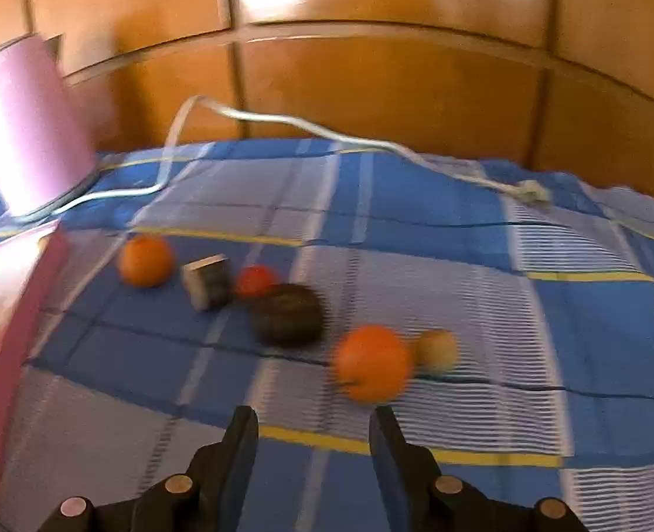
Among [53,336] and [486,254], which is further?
[486,254]

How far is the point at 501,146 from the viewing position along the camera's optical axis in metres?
0.426

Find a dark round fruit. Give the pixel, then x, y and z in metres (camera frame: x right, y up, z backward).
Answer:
(287, 313), at (-0.022, -0.026, -0.199)

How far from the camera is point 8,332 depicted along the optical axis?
170 mm

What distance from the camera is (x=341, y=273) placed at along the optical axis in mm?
257

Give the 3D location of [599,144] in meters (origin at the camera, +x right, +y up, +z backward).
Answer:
(0.377, 0.186, -0.378)

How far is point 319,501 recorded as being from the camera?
13.4cm

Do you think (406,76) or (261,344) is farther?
(406,76)

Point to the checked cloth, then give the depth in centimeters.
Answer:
(438, 239), 29.0 centimeters

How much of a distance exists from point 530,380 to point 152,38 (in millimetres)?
574

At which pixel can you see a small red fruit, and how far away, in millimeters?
(254,280), 222 millimeters

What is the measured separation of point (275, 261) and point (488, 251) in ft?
0.568

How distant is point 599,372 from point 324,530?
0.661 feet

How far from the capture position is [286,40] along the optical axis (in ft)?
1.277

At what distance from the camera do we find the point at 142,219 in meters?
0.317

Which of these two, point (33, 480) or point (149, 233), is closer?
point (33, 480)

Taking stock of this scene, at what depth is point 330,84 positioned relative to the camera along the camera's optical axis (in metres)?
0.418

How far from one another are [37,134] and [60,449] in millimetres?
371

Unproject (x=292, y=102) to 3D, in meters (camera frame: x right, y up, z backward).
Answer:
(-0.043, 0.217, -0.440)

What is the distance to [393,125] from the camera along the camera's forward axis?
1.437ft
